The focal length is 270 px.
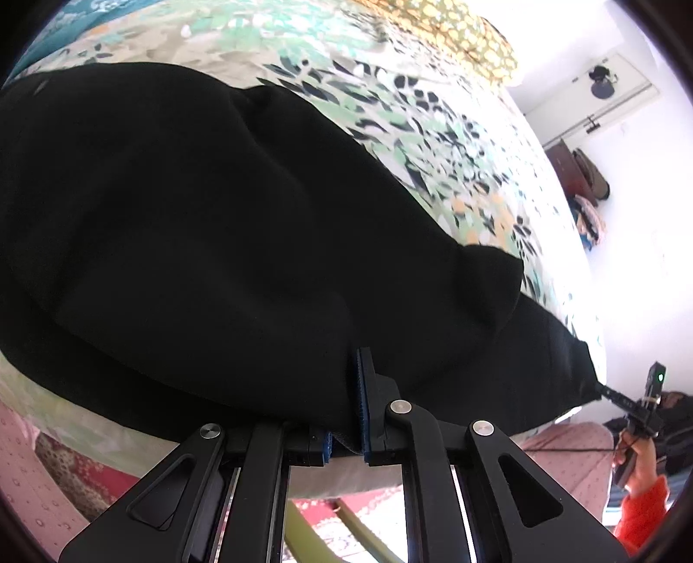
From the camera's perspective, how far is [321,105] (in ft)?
0.797

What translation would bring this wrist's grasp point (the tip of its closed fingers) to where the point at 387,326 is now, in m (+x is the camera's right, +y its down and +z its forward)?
(0.029, -0.009, 0.038)

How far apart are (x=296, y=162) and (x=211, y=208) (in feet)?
0.244

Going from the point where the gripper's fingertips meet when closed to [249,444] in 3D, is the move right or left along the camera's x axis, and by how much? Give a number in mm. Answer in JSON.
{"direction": "left", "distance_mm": 25}

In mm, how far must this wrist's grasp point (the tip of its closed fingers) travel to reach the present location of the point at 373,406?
55

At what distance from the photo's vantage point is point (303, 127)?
17.4cm

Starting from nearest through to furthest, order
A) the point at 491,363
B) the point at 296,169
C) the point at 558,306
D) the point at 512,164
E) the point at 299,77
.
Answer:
the point at 296,169 < the point at 491,363 < the point at 299,77 < the point at 558,306 < the point at 512,164

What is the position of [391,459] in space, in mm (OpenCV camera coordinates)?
(14, 48, 63)

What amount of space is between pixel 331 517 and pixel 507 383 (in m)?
0.584

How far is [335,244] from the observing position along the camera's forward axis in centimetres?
16.9

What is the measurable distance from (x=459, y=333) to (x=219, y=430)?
7.15 inches

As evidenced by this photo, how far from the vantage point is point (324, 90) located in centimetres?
25.8

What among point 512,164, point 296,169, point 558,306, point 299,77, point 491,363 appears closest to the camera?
point 296,169

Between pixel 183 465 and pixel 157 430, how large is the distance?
73 millimetres

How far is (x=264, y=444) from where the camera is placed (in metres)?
0.060

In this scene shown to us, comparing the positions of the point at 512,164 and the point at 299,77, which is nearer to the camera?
the point at 299,77

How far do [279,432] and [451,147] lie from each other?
0.422m

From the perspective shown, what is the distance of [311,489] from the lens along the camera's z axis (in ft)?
0.427

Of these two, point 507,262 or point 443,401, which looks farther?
point 507,262

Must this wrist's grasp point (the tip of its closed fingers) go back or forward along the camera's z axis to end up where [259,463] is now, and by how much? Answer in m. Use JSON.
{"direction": "back", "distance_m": 0.078}

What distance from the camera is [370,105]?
29.0 centimetres

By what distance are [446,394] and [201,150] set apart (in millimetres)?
225

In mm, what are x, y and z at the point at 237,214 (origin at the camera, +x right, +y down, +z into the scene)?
(-55, -38, 129)

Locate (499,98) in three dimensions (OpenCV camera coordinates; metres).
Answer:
(0.625, -0.755, 0.734)

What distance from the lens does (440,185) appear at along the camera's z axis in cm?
28.7

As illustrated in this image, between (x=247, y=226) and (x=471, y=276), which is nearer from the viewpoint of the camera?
(x=247, y=226)

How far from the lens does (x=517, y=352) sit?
23.1cm
